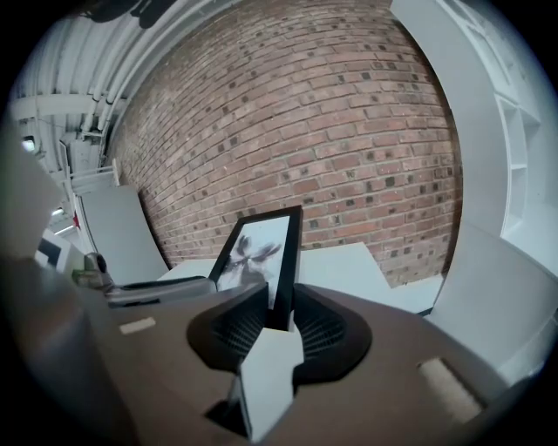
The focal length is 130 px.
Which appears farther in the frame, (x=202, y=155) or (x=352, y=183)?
(x=202, y=155)

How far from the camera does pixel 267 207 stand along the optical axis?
0.607 metres

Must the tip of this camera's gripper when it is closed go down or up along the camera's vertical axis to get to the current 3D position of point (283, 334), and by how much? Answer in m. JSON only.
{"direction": "down", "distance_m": 0.216}

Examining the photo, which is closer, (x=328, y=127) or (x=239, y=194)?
(x=328, y=127)

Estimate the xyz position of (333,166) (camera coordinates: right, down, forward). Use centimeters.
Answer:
(21.0, -21.5, 48.3)

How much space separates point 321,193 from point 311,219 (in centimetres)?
11.8

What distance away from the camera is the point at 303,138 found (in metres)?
0.473

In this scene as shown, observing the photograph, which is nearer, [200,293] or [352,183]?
[200,293]

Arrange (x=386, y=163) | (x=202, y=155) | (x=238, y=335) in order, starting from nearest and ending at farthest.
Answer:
(x=238, y=335)
(x=386, y=163)
(x=202, y=155)

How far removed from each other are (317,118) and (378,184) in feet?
1.181

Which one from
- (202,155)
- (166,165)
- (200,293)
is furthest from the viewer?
(166,165)

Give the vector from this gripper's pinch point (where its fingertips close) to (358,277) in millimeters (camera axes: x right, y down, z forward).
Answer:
(244, 120, 242)

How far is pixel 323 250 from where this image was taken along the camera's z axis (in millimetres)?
555

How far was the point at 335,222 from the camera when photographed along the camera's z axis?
0.551 meters

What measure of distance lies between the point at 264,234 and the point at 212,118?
718 millimetres

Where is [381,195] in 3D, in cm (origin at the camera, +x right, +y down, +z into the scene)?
(41.9, -10.4, 46.6)

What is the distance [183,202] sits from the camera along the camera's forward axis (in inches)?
29.04

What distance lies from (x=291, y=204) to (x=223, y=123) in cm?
51.4

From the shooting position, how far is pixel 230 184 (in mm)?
614

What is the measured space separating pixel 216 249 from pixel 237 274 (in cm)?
74.8

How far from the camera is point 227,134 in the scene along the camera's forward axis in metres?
0.535

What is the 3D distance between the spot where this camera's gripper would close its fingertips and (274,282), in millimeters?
17

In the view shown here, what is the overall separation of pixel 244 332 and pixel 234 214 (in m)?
0.643

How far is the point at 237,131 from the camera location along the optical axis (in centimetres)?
51.9

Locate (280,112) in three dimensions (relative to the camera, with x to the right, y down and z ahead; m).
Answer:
(-0.002, -0.447, 0.456)

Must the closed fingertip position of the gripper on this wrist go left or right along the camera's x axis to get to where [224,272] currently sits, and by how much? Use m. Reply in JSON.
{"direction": "left", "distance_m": 0.062}

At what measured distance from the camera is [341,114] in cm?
40.6
